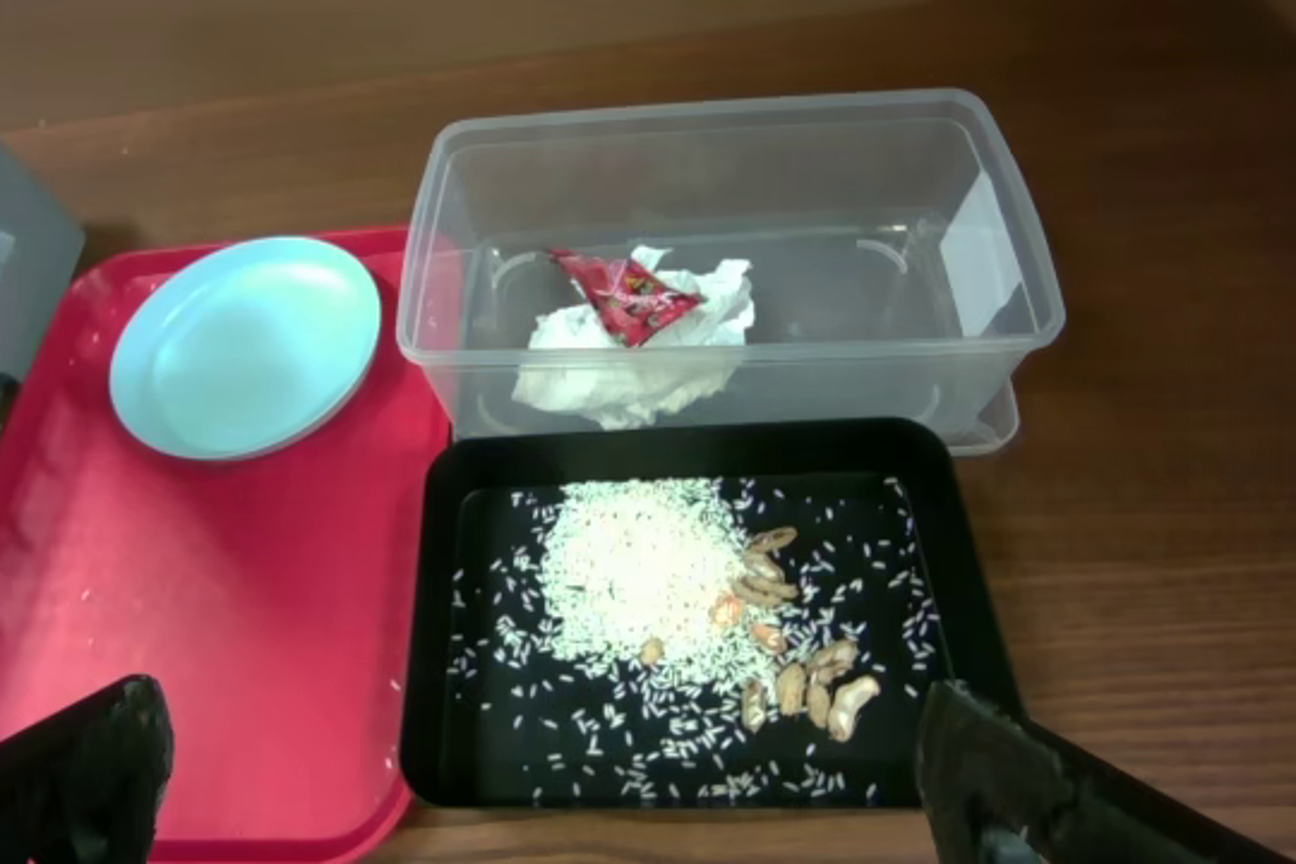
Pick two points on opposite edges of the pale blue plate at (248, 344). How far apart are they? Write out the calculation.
True span ≈ 18.3 cm
Edge pixels: (118, 414), (375, 286)
Span in pixels = √((375 - 118)² + (414 - 286)²) = 287 px
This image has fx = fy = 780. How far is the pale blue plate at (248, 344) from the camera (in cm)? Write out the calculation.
Distance = focal length × true span / span in pixels = 780 × 18.3 / 287 = 49.7 cm
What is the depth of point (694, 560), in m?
0.414
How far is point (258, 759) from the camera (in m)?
0.389
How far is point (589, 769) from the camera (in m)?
0.368
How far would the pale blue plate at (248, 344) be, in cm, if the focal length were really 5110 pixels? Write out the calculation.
Distance = focal length × true span / span in pixels = 5110 × 18.3 / 287 = 325.8 cm
